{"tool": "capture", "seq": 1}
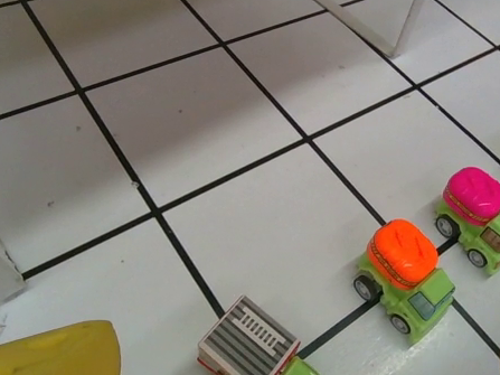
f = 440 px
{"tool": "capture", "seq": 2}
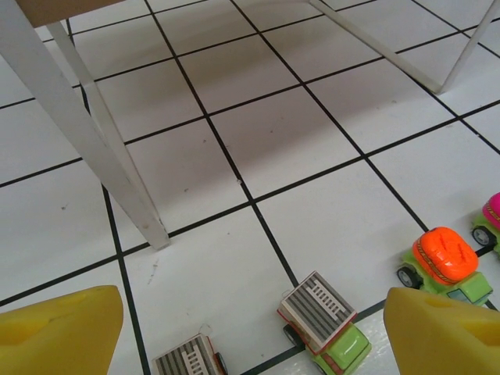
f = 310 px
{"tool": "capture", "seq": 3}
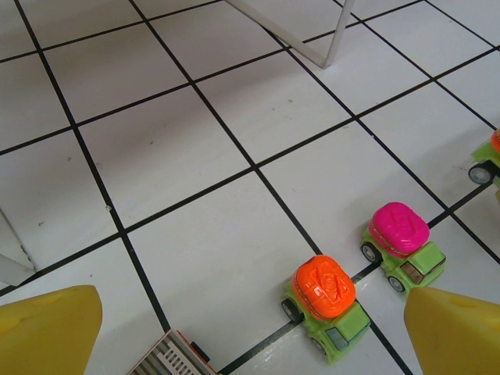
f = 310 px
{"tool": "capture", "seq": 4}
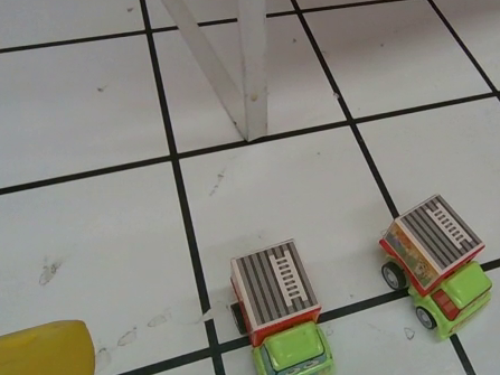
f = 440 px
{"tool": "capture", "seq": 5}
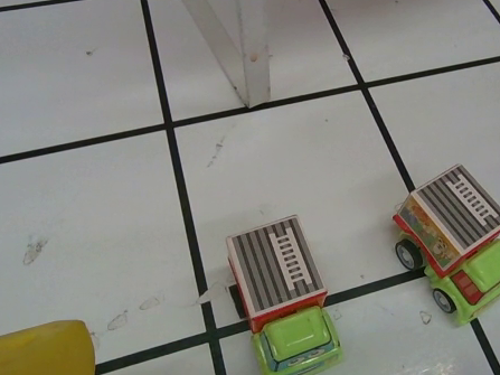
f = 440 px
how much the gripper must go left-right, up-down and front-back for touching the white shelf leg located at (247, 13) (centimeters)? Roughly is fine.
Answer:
left by 2, up by 6, forward by 11
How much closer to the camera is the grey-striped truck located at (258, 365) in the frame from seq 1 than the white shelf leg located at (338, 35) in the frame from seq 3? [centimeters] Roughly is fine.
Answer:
10
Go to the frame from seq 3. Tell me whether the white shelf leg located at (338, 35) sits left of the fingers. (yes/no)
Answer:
no
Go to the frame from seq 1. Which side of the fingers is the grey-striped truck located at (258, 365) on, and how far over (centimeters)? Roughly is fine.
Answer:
left by 2
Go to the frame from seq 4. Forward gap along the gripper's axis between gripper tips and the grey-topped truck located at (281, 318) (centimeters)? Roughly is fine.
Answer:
5
